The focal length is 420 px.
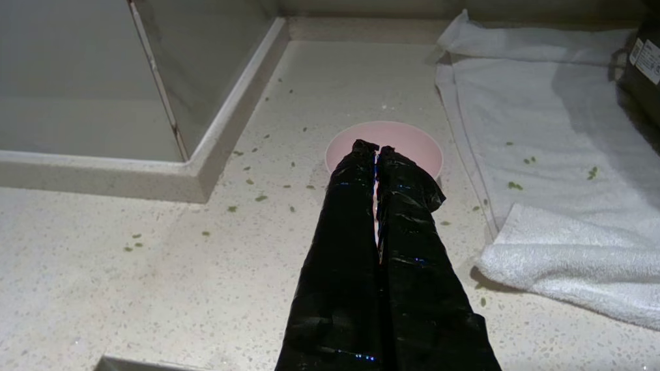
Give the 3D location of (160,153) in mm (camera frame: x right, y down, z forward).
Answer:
(-168, -31, 427)

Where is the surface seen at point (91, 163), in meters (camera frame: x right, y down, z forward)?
(-0.245, -0.022, 0.441)

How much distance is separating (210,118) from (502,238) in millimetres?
321

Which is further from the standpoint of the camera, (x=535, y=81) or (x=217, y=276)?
(x=535, y=81)

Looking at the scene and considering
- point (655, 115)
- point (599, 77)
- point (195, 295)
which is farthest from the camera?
point (599, 77)

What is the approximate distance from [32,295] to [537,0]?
0.74m

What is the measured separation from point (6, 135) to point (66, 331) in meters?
0.23

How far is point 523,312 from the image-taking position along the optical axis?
1.127ft

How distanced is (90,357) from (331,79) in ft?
1.50

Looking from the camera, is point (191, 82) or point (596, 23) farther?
point (596, 23)

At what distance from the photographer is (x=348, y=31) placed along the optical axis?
717 mm

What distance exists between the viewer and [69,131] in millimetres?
427

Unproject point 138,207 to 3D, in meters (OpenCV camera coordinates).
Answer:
(-0.199, 0.024, 0.444)

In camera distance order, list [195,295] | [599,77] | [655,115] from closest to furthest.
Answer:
[195,295] → [655,115] → [599,77]

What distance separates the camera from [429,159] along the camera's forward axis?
445mm

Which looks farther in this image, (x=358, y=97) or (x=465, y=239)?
(x=358, y=97)

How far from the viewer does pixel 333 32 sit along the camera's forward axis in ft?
2.36

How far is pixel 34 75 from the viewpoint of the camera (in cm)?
38.6

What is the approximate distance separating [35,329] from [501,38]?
0.66 metres

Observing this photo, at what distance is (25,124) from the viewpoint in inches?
16.99

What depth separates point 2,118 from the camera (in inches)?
17.00

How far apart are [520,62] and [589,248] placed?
0.36 meters

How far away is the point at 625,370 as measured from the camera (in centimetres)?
30.7
